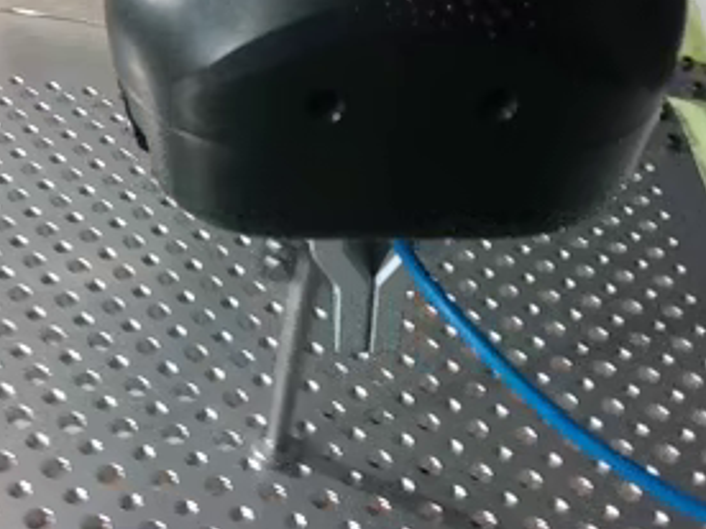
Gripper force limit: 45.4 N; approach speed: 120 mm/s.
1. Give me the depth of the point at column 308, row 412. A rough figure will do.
31 cm
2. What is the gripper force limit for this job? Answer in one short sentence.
The gripper force limit is 45.4 N.
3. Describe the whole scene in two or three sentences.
A black, rounded gripper housing with two small grey jaws sits above a metal surface covered in a regular pattern of holes. A thin grey rod stands near the jaws, and a blue cable curves away to the lower right. Some pale green material shows at the right edge.
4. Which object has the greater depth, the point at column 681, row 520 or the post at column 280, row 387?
The point at column 681, row 520
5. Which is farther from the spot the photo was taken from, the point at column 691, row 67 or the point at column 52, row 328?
The point at column 691, row 67
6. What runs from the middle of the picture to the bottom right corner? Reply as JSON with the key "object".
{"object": "blue cable"}
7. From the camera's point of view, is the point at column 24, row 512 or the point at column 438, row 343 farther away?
The point at column 438, row 343
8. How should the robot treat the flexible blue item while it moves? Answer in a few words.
Avoid snagging or pinching it.
